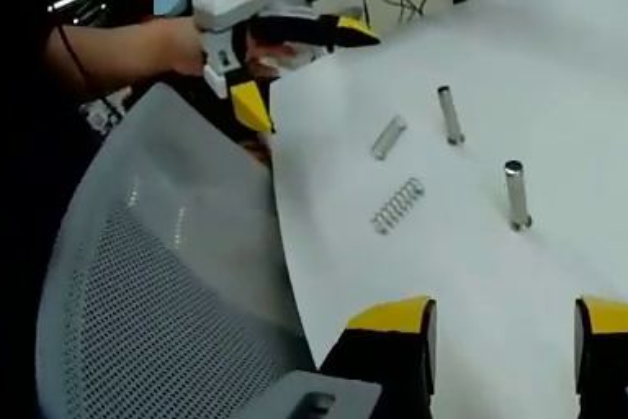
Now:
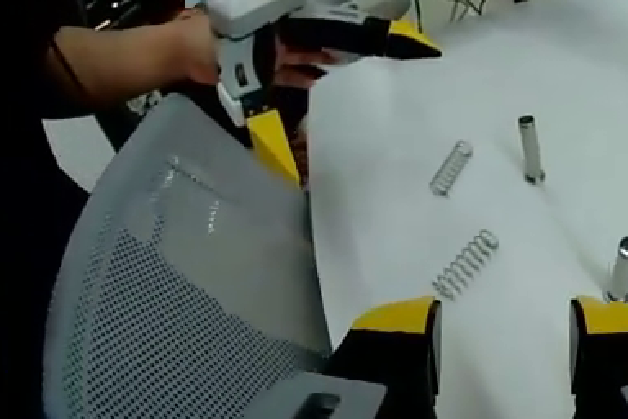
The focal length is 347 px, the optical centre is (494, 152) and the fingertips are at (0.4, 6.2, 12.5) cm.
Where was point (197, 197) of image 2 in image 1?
[176, 182]
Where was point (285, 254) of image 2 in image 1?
[254, 231]
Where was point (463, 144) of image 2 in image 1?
[399, 119]
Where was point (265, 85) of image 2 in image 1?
[244, 66]
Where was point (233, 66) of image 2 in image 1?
[216, 51]
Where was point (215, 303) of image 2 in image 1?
[197, 287]
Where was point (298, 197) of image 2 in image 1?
[263, 175]
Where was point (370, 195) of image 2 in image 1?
[324, 167]
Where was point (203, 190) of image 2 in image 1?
[182, 175]
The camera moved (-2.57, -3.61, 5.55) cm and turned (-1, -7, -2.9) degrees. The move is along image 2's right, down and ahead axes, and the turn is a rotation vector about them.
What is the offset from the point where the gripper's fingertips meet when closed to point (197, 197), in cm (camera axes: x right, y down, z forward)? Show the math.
In image 1: (176, 182)
Lens distortion: too large to triangulate
Depth by eye ≈ 18.9 cm
Right of the camera ≈ -22.5 cm
Down from the camera ≈ 3.4 cm
Offset = (right, down, depth) - fingertips = (-22.5, 3.4, 18.9) - (0.4, 6.2, 12.5) = (-22.9, -2.8, 6.4) cm
Between the fingers? no
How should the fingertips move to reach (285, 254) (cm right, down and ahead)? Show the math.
In image 1: (254, 231)
Lens distortion: too large to triangulate
Depth by eye ≈ 24.0 cm
Right of the camera ≈ -17.2 cm
Down from the camera ≈ 8.5 cm
Offset = (right, down, depth) - fingertips = (-17.2, 8.5, 24.0) - (0.4, 6.2, 12.5) = (-17.6, 2.3, 11.5) cm
Between the fingers? no
